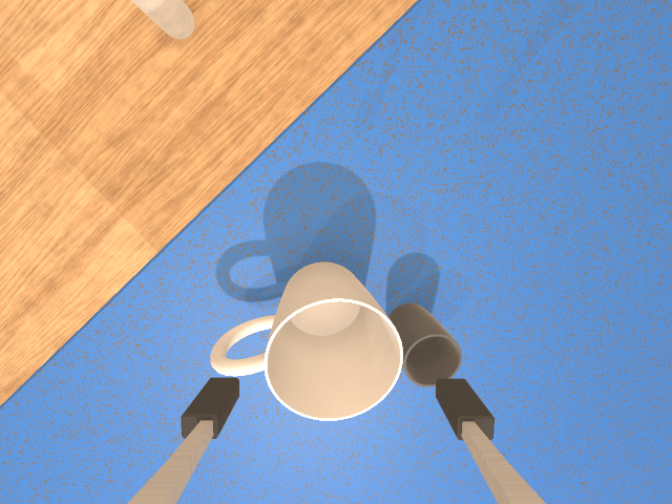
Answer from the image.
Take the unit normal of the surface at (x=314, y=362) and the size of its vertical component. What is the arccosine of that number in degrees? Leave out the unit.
84
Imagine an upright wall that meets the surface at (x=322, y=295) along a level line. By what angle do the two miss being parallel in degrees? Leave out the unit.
2
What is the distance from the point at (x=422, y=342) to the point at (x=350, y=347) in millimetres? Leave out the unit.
69
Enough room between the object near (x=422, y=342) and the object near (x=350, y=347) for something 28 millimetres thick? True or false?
false
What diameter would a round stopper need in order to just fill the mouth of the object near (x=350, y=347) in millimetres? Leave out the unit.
79
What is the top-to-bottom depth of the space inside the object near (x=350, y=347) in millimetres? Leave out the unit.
86
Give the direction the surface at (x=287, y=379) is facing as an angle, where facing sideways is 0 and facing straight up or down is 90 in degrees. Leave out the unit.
4
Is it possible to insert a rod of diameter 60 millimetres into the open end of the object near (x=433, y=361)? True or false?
false
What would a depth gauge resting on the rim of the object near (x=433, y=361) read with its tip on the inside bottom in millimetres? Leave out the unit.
56
